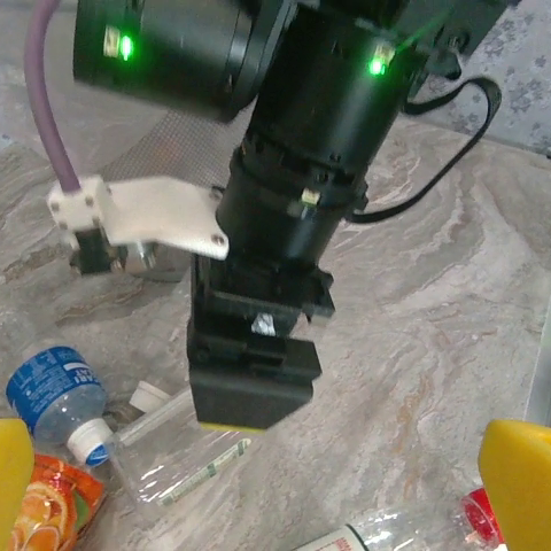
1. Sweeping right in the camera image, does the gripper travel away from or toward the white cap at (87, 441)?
Away from.
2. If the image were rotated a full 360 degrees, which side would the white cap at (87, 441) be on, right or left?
Left.
